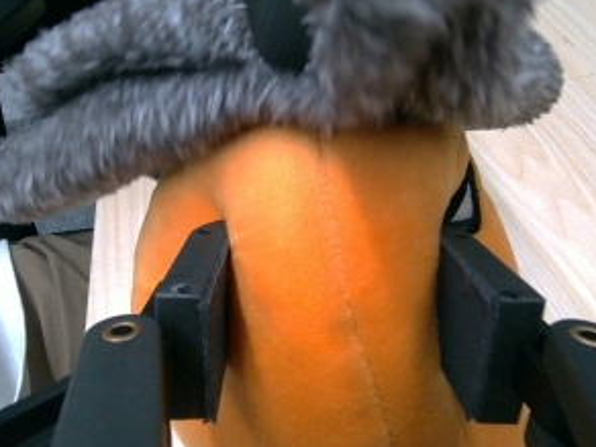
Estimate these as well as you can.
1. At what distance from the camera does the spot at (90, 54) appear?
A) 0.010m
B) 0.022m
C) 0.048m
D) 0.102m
D) 0.102m
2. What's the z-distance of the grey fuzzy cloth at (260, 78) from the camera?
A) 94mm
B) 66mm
A) 94mm
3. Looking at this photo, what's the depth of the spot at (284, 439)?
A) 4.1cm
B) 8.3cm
B) 8.3cm
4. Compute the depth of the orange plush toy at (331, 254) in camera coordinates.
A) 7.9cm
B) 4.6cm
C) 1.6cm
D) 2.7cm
A) 7.9cm
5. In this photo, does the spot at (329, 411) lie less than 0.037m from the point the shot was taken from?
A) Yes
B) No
B) No
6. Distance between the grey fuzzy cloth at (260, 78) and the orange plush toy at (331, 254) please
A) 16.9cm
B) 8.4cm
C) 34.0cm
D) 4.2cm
D) 4.2cm
